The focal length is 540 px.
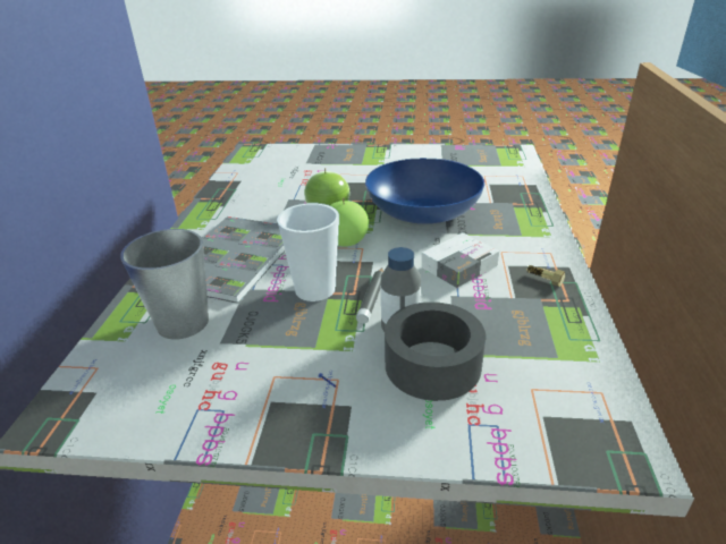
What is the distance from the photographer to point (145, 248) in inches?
25.57

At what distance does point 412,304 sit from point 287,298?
185 mm

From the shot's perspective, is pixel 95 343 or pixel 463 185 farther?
pixel 463 185

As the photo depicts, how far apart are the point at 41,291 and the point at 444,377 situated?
68.4 cm

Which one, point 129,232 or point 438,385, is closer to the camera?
point 438,385

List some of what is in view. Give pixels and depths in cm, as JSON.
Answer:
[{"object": "marker", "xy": [370, 298], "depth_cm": 68.5}, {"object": "bowl", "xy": [424, 189], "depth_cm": 96.1}, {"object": "bolt", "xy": [548, 274], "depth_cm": 72.3}, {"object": "cup", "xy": [170, 285], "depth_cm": 60.0}]

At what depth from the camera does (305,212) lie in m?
0.70

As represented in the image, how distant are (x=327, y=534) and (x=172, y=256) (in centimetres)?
97.6

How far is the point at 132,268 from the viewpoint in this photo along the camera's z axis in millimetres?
587

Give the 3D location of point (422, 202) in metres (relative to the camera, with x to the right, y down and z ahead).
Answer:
(0.103, -0.121, 0.934)

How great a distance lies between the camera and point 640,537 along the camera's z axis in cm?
98.9

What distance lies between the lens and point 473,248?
0.76 m

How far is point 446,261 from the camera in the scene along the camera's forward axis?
0.73 m

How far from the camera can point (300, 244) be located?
65.2 cm

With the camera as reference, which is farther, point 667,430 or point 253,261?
point 667,430

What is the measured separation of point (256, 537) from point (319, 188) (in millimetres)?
958

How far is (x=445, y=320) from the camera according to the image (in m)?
0.61

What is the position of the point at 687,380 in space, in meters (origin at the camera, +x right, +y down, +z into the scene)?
(0.502, 0.168, 0.835)
